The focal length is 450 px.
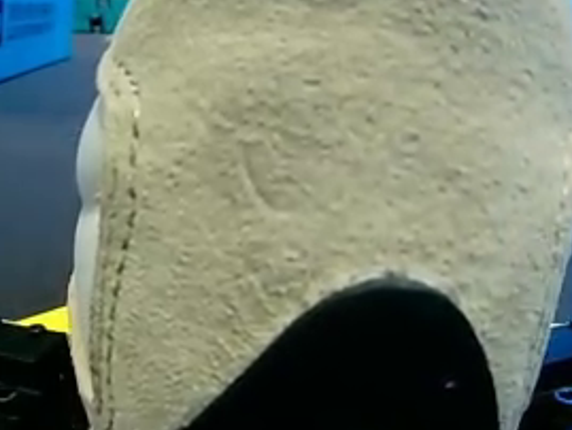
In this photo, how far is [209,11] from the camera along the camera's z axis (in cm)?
4.7

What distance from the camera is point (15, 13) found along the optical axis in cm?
42.9

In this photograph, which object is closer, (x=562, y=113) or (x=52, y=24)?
(x=562, y=113)

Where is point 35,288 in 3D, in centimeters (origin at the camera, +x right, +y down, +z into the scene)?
(-9.3, 3.1, 15.0)

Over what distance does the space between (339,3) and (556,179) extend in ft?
0.117

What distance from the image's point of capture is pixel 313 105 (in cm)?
4.7

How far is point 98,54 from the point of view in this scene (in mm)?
707

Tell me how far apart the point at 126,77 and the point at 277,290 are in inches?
1.21

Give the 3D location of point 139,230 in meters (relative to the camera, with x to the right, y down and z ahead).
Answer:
(-0.017, 0.002, 0.050)

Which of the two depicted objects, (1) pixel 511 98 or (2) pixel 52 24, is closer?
(1) pixel 511 98

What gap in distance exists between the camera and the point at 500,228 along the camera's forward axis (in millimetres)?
50

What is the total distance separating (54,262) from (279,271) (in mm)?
150

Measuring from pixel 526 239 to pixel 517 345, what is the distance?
0.015 meters

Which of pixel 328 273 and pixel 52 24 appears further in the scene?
pixel 52 24

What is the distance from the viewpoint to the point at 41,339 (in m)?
0.073

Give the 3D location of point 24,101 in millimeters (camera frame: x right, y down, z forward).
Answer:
(-256, -100, 375)

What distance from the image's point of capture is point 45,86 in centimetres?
44.5

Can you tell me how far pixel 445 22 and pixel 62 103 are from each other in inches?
16.48

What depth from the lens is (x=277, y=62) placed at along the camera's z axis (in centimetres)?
4.7

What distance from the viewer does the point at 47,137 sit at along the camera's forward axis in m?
0.297
